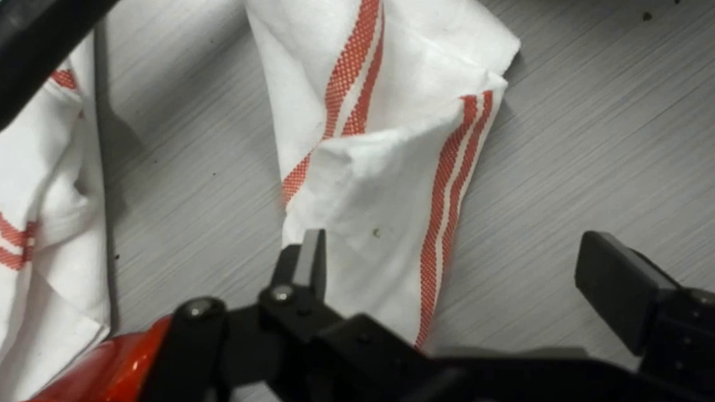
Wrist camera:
What's the additional depth of the spot at [73, 368] compared with the spot at [87, 31]? Roughly is fine. Answer: 0.06 m
What's the additional depth of the spot at [496, 97] compared with the spot at [272, 352]? Roughly is fine. Answer: 0.11 m
What's the additional depth of the spot at [420, 288] compared with the spot at [68, 7]? Roughly is fine. Answer: 0.06 m
What's the range from the camera to the spot at [164, 358]? Roughly is fine. Answer: 0.09 m
